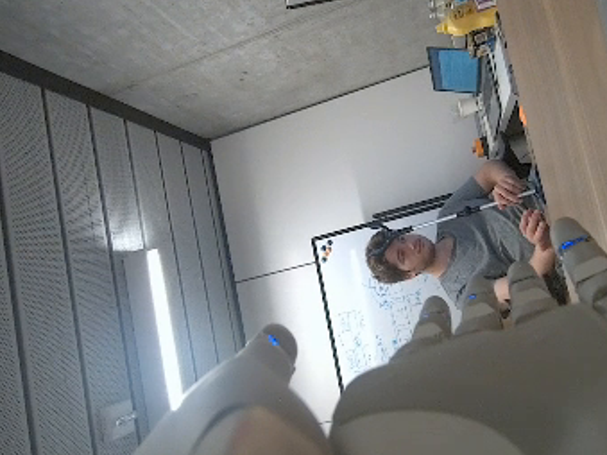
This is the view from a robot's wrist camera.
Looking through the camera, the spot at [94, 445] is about 1.59 metres away.
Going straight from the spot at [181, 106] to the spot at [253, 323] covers 1.21 metres.
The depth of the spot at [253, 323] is 2.54 metres.
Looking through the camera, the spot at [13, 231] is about 1.53 metres away.
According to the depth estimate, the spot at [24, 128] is 1.65 metres from the camera.
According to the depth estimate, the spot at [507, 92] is 1.18 metres from the camera.
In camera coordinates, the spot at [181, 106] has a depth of 2.21 metres.
